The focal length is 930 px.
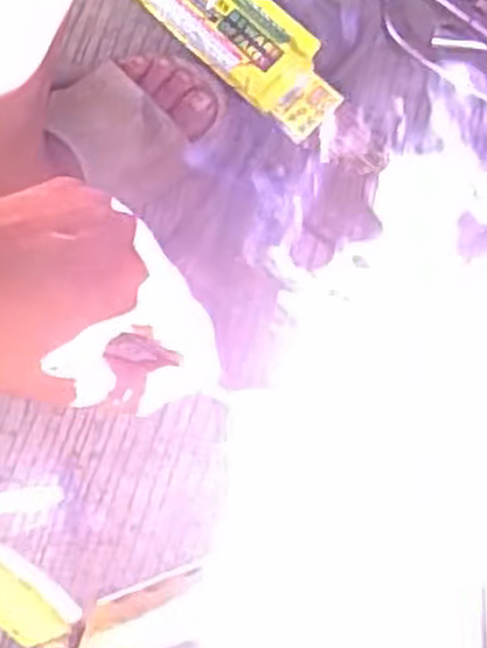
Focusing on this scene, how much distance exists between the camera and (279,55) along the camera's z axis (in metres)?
0.79

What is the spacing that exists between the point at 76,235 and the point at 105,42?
56.3 cm

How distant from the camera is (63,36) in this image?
87.4 cm

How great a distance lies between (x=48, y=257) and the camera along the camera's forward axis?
0.35 metres

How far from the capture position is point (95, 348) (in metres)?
0.37

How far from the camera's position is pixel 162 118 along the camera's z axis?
0.78 meters

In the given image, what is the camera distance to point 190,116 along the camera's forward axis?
81.1 centimetres

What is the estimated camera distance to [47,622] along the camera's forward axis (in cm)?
32.2

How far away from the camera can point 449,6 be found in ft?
2.57

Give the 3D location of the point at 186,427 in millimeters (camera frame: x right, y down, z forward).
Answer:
(-49, 84, 801)

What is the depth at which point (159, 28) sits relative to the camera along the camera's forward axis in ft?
2.79

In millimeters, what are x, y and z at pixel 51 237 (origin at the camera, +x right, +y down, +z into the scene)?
(-74, -34, 358)

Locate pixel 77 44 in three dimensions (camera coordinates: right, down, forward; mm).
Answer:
(-161, -270, 870)
